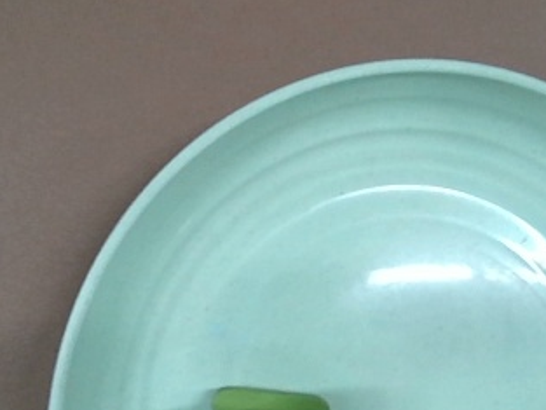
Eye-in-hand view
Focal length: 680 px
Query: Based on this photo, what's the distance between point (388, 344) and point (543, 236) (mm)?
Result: 57mm
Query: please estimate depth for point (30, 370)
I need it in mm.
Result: 187mm
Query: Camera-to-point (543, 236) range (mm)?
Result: 199mm
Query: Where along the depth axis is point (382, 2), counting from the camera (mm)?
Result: 211mm
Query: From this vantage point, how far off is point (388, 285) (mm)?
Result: 195mm
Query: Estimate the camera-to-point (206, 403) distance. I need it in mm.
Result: 184mm
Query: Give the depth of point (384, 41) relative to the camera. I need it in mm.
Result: 210mm
